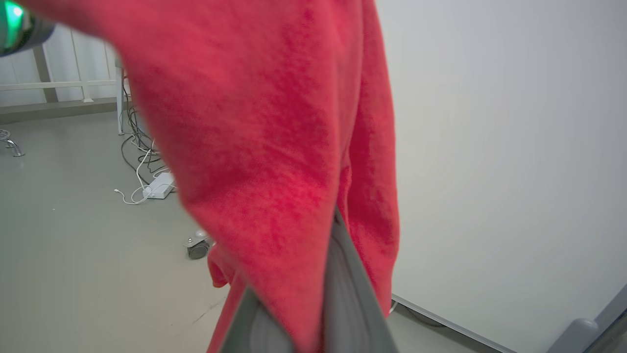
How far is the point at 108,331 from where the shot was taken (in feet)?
1.80

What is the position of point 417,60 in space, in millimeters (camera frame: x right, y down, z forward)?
(205, -221, 455)

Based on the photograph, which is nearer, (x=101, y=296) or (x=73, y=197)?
(x=101, y=296)

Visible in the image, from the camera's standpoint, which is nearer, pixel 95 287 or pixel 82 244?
pixel 95 287

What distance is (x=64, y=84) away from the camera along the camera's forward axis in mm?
1820

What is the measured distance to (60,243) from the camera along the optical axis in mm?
764

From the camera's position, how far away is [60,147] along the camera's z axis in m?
1.40

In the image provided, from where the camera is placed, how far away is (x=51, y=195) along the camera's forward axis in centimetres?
98.7

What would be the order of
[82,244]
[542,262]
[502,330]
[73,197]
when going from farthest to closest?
[73,197] → [82,244] → [502,330] → [542,262]

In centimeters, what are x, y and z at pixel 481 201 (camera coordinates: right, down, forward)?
(34.4, 5.2, 47.4)

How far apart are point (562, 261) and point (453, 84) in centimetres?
40.0

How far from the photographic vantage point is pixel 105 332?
21.49 inches

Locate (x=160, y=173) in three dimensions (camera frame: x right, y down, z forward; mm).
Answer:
(-756, -9, 1198)

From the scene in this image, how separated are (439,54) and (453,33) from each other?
0.04m

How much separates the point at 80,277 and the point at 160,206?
38.3 centimetres

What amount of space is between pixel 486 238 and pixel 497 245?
0.082 ft

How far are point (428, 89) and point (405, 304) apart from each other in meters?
0.55

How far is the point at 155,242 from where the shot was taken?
0.83 metres

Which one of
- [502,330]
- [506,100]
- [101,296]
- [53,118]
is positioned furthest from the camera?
[53,118]

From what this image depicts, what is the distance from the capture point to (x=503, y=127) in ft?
1.38

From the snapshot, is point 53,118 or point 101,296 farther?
point 53,118

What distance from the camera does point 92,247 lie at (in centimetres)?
76.8

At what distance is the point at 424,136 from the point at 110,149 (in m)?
1.77
